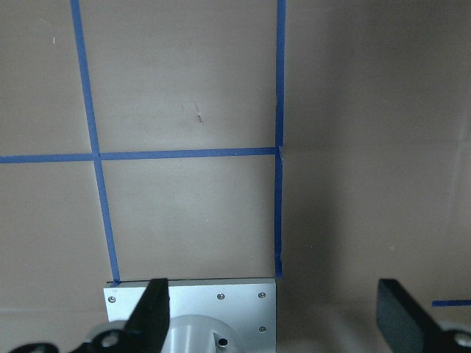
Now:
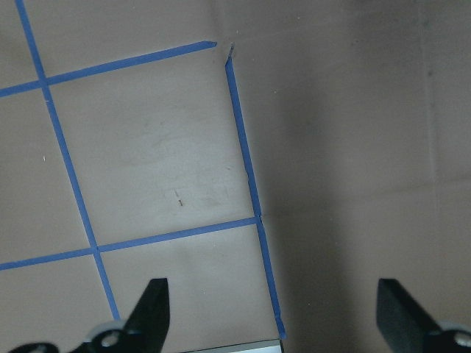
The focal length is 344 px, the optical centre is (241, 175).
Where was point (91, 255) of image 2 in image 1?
[91, 162]
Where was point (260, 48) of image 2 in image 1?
out of view
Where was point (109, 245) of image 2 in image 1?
[113, 153]
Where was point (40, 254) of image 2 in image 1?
[33, 152]
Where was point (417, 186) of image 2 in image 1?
[445, 141]
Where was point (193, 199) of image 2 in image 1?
[213, 117]
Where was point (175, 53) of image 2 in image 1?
out of view
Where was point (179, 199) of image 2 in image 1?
[198, 114]
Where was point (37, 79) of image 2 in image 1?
out of view
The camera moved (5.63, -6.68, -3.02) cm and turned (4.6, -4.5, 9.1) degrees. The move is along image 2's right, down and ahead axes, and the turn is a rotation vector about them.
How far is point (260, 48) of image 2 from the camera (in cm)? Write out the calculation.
In image 1: out of view, so can't triangulate
Depth by eye ~ 42.1 cm
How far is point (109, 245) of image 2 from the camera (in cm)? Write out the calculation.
In image 1: (113, 153)
Lens distortion: small
Corrected for the turn = (113, 153) rotated by (-4.6, 4.5, -9.1) degrees = (143, 199)
Disparity in y = 199 - 245 = -46 px
Pixels from centre = 199 - 175 = 24 px
Depth = (focal length * move down - pixels from centre * move ahead) / disparity = (344 * (-6.68) - 24 * (-3.02)) / (-46) = (-2297.92 - (-72.48)) / (-46) = -2225.44 / (-46) = 48.4 cm
